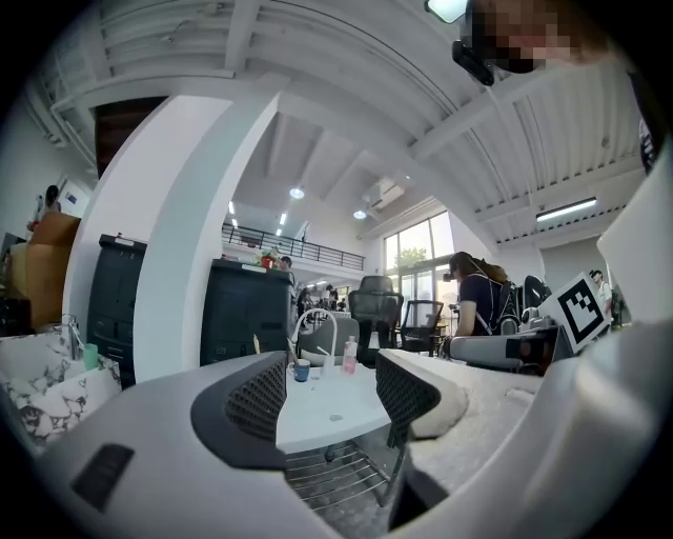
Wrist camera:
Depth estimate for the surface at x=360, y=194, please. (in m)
It's roughly 6.064 m from the lens.
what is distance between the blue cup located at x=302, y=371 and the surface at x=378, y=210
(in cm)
It's about 674.1 cm.
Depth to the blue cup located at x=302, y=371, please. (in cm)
It's 65.4 cm away.
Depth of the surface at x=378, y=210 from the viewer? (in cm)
I'd estimate 635.9 cm.
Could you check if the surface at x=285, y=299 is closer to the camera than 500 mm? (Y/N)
N
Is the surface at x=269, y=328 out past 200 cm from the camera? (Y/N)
N
